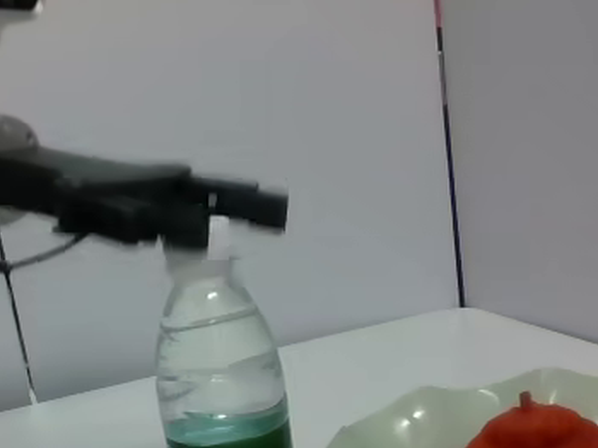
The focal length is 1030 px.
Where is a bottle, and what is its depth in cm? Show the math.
Location: (219, 365)
Endpoints: (162, 420), (285, 400)
Size in the image = √((285 − 162)² + (420 − 400)²) = 125 px
True size ≈ 5.8 cm
Distance = focal length × true size / size in the image = 1030 × 5.8 / 125 = 47.8 cm
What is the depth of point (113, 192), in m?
0.462
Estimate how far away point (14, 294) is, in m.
0.872
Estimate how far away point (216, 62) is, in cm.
85.5
